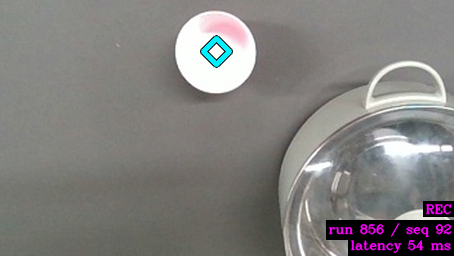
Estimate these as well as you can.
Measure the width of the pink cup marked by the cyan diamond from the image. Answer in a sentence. To grasp the pink cup marked by the cyan diamond, the gripper must open about 80 mm.
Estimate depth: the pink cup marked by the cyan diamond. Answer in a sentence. The pink cup marked by the cyan diamond has a depth from the camera of 522 mm.
